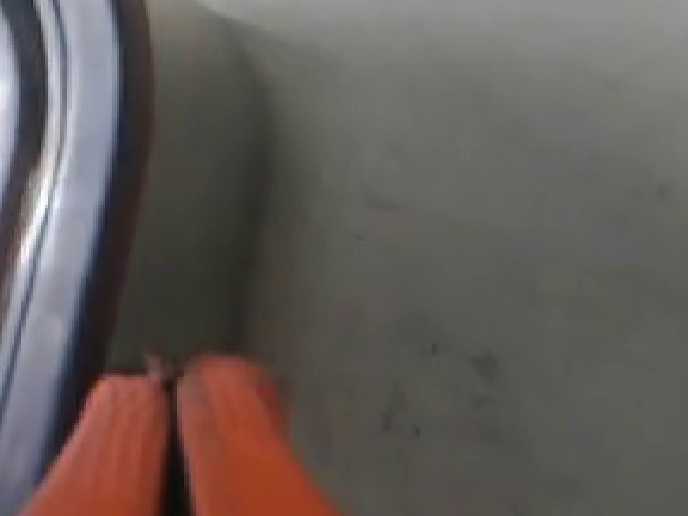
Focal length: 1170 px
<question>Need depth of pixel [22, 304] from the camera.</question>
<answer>13.2 centimetres</answer>
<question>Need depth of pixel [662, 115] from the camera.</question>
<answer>17.5 centimetres</answer>
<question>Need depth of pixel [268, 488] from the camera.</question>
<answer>9.3 centimetres</answer>
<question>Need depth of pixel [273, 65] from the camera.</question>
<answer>20.6 centimetres</answer>
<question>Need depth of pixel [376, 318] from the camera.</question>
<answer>19.3 centimetres</answer>
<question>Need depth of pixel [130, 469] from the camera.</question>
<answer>9.4 centimetres</answer>
